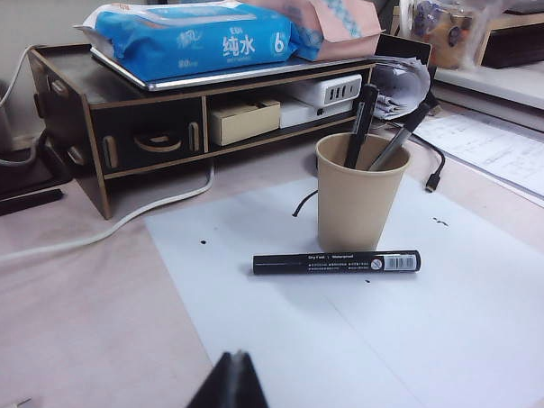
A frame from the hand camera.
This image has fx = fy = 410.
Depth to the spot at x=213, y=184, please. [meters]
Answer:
0.456 meters
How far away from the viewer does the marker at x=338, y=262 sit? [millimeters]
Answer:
330 millimeters
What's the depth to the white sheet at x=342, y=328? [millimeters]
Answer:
290 millimeters
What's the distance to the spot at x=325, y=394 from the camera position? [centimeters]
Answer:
24.7 centimeters
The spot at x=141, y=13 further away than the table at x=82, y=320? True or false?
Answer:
True
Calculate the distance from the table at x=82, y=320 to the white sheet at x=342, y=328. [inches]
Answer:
7.2 inches
